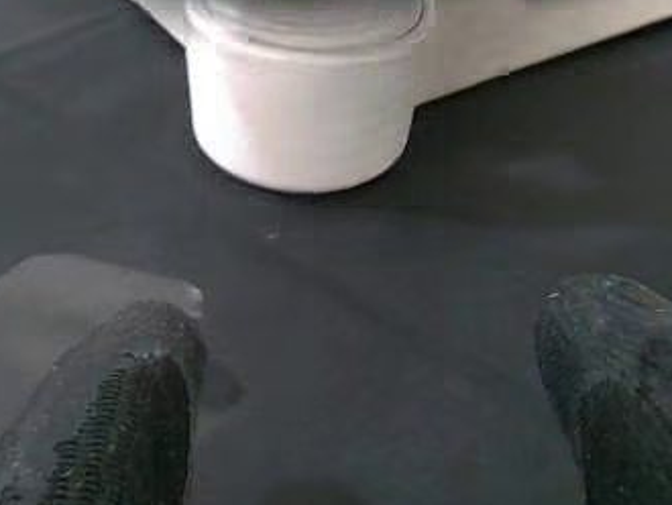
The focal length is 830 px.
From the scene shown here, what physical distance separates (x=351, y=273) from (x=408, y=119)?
47 millimetres

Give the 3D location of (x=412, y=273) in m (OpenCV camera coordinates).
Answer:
(0.018, 0.005, 0.196)

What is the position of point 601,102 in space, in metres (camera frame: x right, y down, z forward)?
(0.084, -0.047, 0.262)

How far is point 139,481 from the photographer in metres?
0.073

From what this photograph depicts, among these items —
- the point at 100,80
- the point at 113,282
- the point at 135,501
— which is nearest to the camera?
the point at 135,501

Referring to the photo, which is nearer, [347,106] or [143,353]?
[143,353]

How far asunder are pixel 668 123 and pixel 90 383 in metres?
0.227

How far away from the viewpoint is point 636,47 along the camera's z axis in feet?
0.951

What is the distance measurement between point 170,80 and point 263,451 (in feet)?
0.417

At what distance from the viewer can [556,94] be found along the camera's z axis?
261 millimetres

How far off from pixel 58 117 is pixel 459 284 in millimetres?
116

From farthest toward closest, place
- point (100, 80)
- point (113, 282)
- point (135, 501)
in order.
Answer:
point (100, 80), point (113, 282), point (135, 501)

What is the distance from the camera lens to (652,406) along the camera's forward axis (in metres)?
0.074

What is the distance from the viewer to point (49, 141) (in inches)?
8.40

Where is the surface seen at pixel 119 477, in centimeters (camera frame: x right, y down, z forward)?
(-1.9, 1.9, 7.0)

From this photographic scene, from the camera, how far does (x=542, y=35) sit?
0.862 ft

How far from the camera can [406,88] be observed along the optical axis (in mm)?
202

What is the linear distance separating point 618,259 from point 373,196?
6.3 cm

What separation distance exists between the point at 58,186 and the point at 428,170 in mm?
97

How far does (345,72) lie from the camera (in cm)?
18.5

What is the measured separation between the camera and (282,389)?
167mm

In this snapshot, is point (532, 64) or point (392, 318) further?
point (532, 64)
